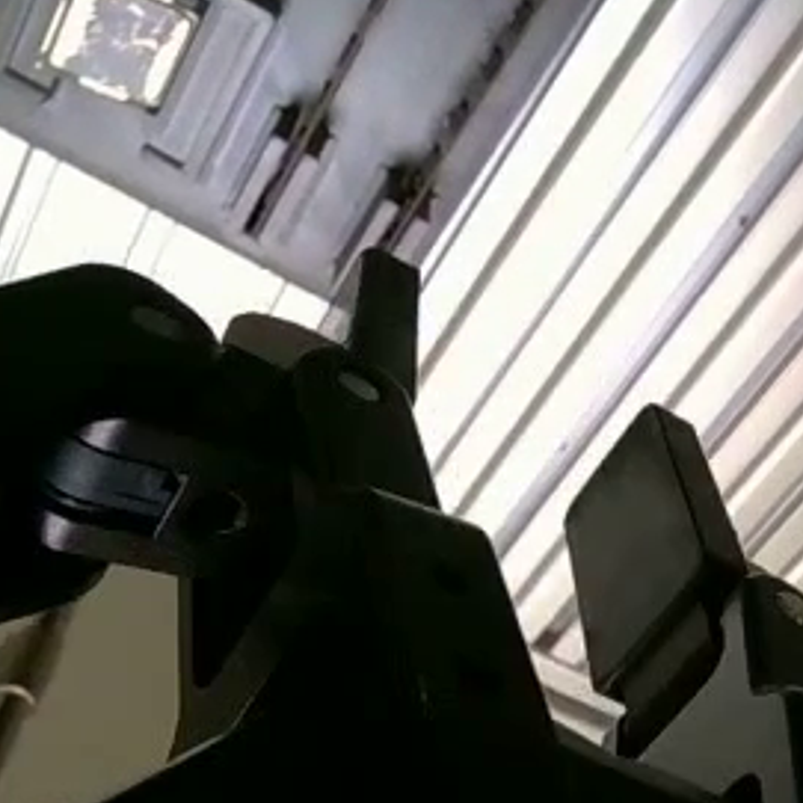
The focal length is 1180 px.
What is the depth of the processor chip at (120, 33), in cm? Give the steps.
Physical size ≈ 3.4 cm
Edge pixels: (59, 3), (178, 63)
Size in pixels = √((178 − 59)² + (63 − 3)²) = 133 px
Distance from the camera = focal length × physical size ÷ size in pixels = 1180 × 3.4 ÷ 133 = 30.2 cm
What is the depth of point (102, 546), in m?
0.105
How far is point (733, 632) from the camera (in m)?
0.112
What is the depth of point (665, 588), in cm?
12.9
